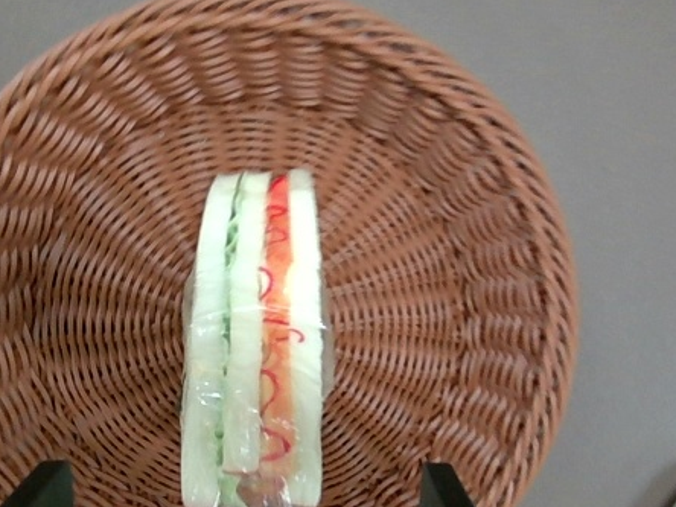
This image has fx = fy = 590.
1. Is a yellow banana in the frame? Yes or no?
No
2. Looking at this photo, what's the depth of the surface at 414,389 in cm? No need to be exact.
31 cm
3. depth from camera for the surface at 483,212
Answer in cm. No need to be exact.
29 cm
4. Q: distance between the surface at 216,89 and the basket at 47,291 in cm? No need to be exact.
13 cm
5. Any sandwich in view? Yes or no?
Yes
